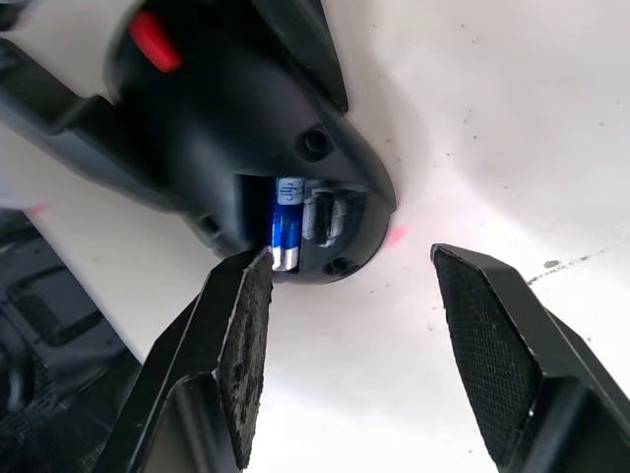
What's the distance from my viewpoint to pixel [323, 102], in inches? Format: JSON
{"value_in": 4.4}
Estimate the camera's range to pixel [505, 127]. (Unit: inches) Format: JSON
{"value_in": 4.8}
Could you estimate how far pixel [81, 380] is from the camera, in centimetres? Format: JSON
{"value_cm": 31.9}
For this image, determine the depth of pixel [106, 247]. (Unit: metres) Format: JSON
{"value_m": 0.172}
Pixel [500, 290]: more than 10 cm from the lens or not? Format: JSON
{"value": false}
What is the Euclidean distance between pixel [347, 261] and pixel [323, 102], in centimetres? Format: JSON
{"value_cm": 5.4}
